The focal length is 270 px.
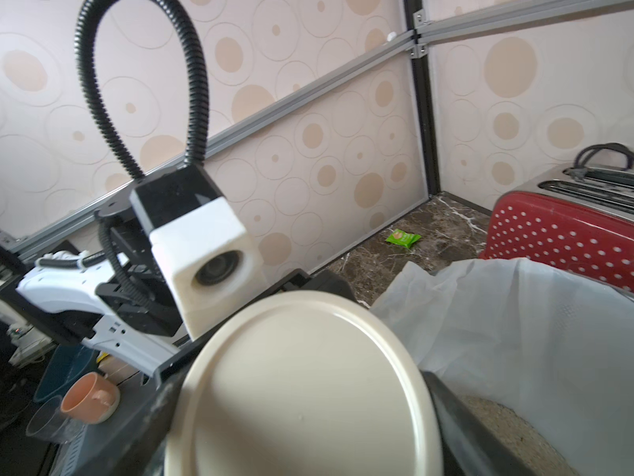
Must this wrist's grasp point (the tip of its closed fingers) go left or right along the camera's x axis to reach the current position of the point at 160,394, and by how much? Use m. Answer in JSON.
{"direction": "left", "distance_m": 0.043}

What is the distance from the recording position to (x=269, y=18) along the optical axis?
0.546 m

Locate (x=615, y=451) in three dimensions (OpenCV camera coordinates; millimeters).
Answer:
(291, 195, 278)

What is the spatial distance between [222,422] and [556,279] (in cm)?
30.8

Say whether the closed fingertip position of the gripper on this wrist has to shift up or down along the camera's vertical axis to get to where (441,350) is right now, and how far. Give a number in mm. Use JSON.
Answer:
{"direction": "down", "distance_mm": 64}

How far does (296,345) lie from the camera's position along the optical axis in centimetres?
8.9

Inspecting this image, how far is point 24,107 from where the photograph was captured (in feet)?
1.469

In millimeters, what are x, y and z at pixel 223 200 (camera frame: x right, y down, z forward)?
(-37, -14, 103)

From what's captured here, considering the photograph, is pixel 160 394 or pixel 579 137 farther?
pixel 579 137

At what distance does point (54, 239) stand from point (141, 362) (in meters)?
0.341

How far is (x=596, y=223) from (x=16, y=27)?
93.4cm

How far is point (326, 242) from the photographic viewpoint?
0.853 meters

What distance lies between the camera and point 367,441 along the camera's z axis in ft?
0.254

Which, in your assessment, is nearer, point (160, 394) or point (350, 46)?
point (160, 394)

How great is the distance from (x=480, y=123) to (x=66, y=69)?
874 millimetres

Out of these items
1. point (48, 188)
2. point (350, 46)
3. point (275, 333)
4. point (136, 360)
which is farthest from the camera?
point (350, 46)

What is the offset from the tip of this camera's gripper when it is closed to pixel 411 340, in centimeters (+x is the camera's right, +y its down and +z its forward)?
(10.5, 5.1, 19.5)

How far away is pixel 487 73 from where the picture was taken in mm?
592

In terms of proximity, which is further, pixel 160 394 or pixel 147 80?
pixel 147 80

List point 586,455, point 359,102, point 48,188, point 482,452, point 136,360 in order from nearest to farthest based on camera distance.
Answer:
1. point 482,452
2. point 586,455
3. point 136,360
4. point 48,188
5. point 359,102

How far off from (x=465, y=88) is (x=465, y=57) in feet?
0.207

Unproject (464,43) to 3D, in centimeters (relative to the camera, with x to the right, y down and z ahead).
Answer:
(32.2, -39.7, 59.9)

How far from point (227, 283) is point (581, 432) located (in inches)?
16.84

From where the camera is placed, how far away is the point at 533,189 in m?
0.476

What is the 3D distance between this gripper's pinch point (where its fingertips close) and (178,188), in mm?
86

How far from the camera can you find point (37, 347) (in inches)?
38.25

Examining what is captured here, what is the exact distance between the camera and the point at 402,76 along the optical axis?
0.723 m
